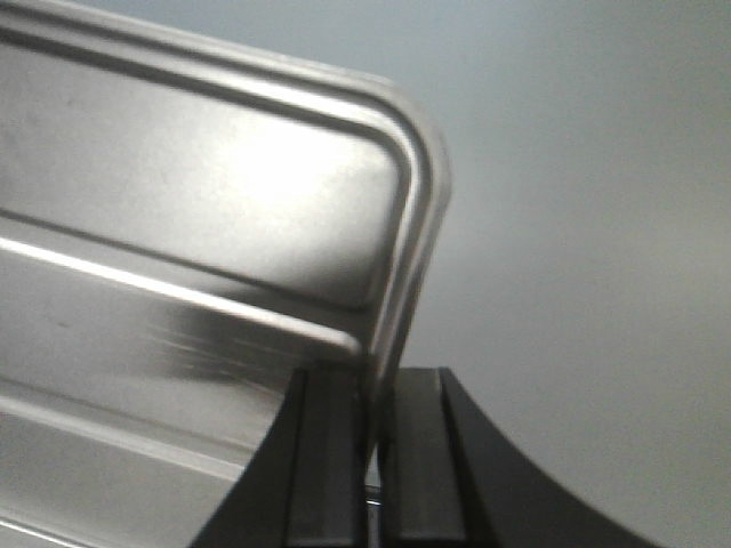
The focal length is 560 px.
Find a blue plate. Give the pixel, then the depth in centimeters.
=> I can't answer that: there isn't a blue plate in the photo.
Distance from camera: which is greater, the spot at pixel <448, 435> or the spot at pixel <229, 228>? Use a full sentence.
=> Between the spot at pixel <229, 228> and the spot at pixel <448, 435>, the one that lies farther from the camera is the spot at pixel <229, 228>.
